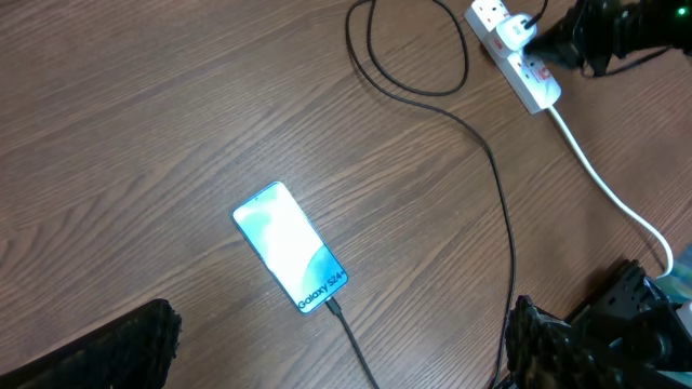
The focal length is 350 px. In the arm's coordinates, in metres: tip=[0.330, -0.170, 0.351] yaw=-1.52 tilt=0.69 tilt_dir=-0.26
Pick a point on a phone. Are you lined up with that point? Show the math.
Phone: pixel (270, 219)
Where the gripper would land if lowered straight down: (273, 276)
Error right in the picture ≈ -0.007 m
Error up in the picture ≈ 0.069 m
Picture right, in the arm's axes = (cos(yaw), sin(yaw)) = (cos(-1.52), sin(-1.52)) = (0.051, -0.999)
Picture up, in the arm's axes = (-sin(yaw), cos(yaw)) = (0.999, 0.051)
Move = error right × picture right + error up × picture up = -0.007 × (0.051, -0.999) + 0.069 × (0.999, 0.051) = (0.069, 0.011) m
Goal = tip + move = (0.330, -0.170) + (0.069, 0.011) = (0.399, -0.159) m
Distance to move = √(0.069² + 0.011²) = 0.070 m
Lined up (within 0.02 m)? 0.070 ≥ 0.02, so no
